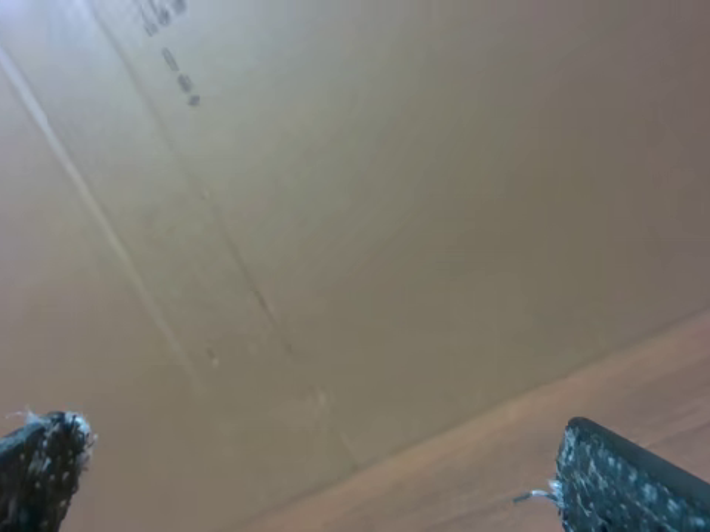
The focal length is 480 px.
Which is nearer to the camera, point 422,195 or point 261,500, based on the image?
point 422,195

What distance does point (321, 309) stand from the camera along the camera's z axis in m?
0.605

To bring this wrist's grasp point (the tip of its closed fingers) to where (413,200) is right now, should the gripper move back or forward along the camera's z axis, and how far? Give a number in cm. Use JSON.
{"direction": "forward", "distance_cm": 48.0}

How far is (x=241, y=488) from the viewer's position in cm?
65.3

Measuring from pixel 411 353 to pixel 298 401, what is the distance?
162 millimetres

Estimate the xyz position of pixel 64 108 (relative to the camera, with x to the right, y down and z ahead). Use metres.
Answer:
(-0.372, -0.202, 0.588)

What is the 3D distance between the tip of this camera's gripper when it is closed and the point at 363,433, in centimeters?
56.2

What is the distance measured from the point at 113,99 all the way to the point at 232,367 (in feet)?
1.228

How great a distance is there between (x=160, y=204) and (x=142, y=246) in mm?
61

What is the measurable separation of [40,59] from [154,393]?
1.507 ft

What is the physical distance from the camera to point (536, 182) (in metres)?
0.559

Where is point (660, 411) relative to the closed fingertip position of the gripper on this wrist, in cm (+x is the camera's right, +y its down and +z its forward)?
(28.0, 9.7, 35.2)

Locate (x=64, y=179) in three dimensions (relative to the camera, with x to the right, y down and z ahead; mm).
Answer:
(-381, -113, 603)

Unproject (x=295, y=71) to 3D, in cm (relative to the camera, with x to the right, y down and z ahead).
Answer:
(-7.1, -22.9, 55.9)

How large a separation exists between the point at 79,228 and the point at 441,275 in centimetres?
47.4

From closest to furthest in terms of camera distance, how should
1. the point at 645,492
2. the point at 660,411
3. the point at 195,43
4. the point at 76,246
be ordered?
1. the point at 645,492
2. the point at 660,411
3. the point at 195,43
4. the point at 76,246

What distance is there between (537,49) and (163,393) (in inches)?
24.79

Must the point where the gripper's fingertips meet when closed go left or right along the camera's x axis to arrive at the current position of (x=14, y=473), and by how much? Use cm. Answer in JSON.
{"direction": "left", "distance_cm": 4.6}

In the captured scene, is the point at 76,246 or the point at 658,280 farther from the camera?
the point at 76,246

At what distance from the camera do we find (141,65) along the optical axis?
572mm

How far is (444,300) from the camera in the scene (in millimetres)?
590

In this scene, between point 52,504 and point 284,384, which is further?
point 284,384

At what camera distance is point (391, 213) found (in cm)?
57.9

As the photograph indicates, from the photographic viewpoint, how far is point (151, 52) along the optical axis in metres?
0.568

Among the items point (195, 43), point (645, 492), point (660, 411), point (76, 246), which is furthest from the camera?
point (76, 246)

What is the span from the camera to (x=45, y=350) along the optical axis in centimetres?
64.5

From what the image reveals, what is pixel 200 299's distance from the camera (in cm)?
61.7
